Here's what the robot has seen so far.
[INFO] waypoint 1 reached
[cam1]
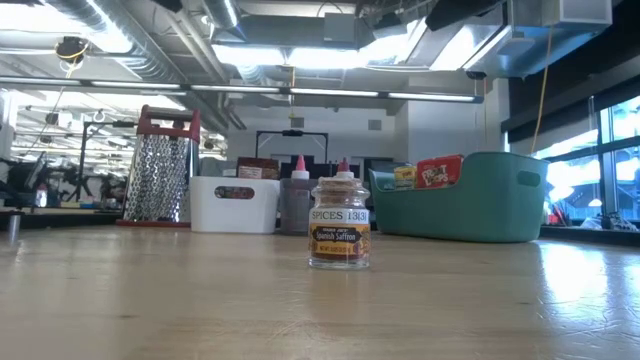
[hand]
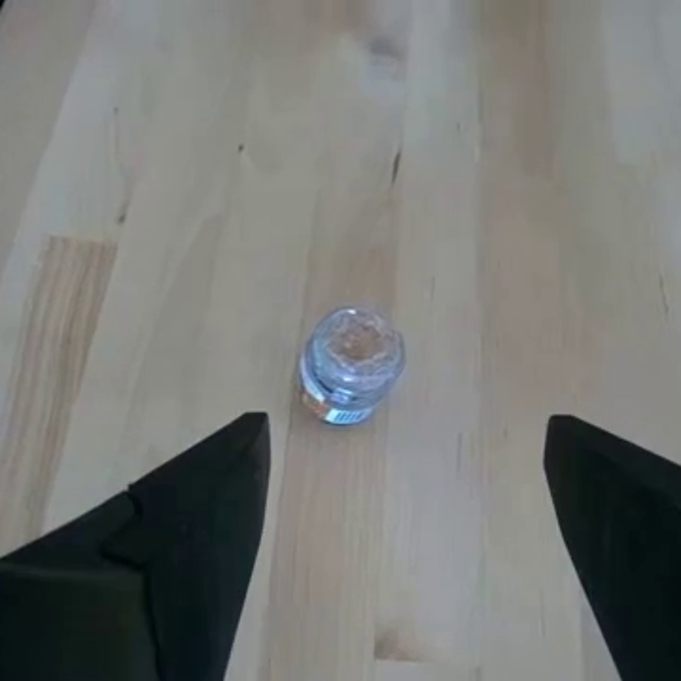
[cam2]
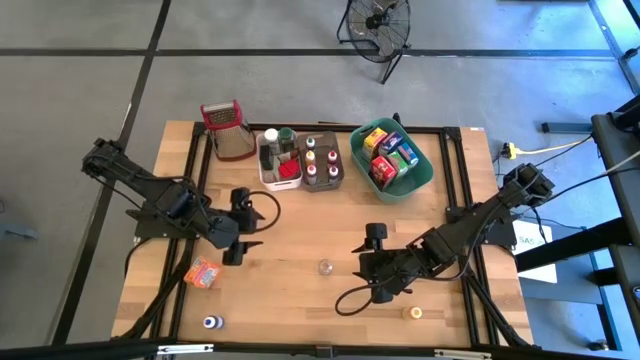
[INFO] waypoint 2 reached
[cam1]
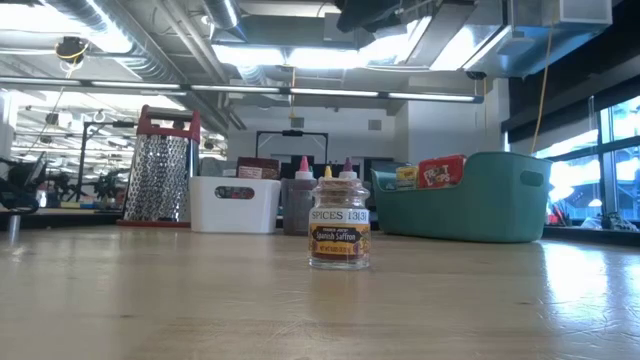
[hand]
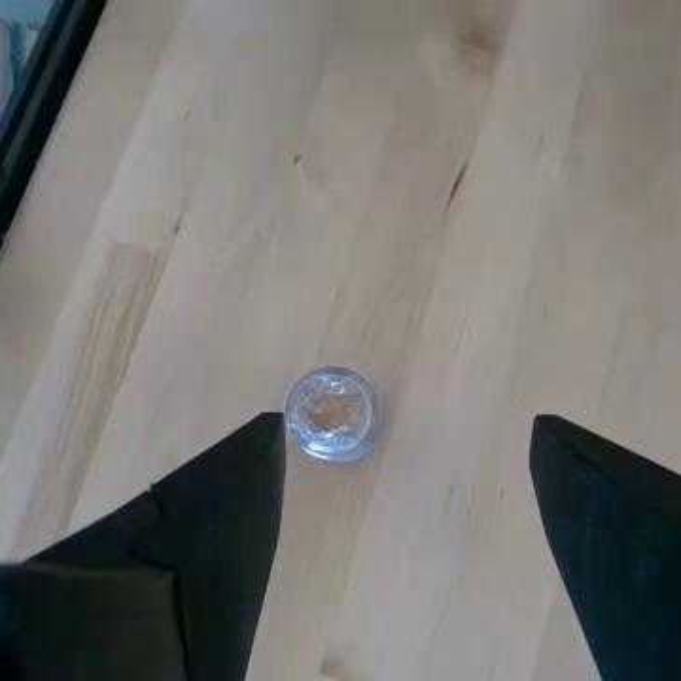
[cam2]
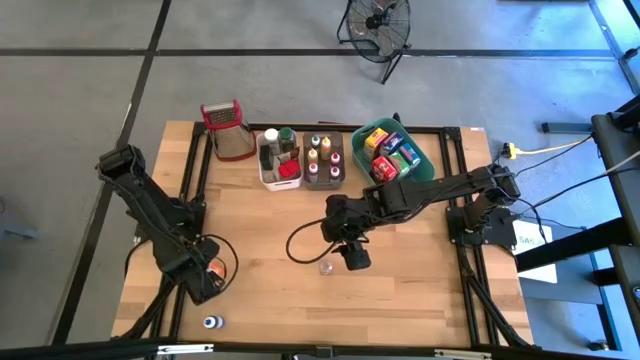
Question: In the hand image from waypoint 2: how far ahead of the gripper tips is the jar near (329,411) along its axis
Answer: about 0.133 metres

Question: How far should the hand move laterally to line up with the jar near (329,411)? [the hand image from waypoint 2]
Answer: 0.021 metres left

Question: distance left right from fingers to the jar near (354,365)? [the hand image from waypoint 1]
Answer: 0.011 metres left

